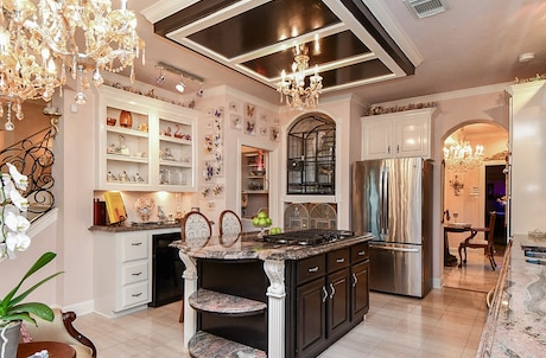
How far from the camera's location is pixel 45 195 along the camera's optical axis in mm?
3998

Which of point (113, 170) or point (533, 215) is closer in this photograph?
point (533, 215)

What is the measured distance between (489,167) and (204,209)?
23.9ft

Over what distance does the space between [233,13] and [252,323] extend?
240 centimetres

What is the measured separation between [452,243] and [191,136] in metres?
7.07

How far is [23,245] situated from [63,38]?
1.38 metres

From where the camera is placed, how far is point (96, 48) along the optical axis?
88.7 inches

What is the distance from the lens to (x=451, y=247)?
332 inches

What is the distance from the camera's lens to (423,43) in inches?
137

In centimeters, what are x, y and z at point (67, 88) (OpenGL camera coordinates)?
(-226, 98, -386)

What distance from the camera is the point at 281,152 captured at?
5.77 m

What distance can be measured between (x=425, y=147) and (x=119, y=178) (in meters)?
4.20

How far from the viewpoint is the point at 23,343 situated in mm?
1768

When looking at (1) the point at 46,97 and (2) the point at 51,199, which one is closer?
(1) the point at 46,97

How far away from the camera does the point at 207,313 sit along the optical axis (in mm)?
2554

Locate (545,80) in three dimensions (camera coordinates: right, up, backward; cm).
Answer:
(292, 105, -364)

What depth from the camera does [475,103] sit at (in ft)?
15.8

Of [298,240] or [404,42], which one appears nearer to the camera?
[298,240]

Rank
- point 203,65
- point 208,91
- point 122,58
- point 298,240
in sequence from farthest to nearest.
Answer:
1. point 208,91
2. point 203,65
3. point 298,240
4. point 122,58

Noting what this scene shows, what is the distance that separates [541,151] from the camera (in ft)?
11.9

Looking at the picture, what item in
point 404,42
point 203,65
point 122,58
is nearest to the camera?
point 122,58

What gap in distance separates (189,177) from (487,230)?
5470 millimetres

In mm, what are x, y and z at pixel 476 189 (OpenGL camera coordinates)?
(5209, -273, -8537)
